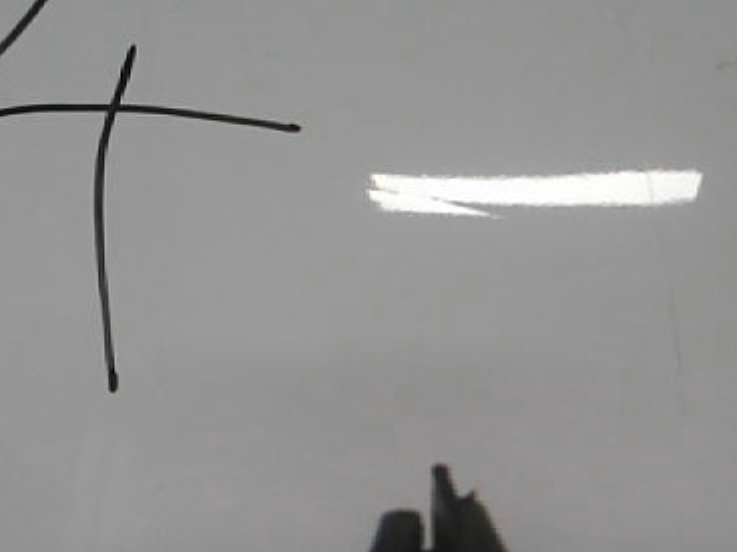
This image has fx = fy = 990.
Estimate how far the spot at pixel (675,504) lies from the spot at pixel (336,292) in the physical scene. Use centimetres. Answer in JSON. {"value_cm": 13.9}
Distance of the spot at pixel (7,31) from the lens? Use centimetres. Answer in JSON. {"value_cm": 35.8}
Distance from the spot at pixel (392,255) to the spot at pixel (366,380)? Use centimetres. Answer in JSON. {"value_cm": 4.5}
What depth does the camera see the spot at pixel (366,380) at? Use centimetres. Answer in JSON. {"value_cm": 34.6}
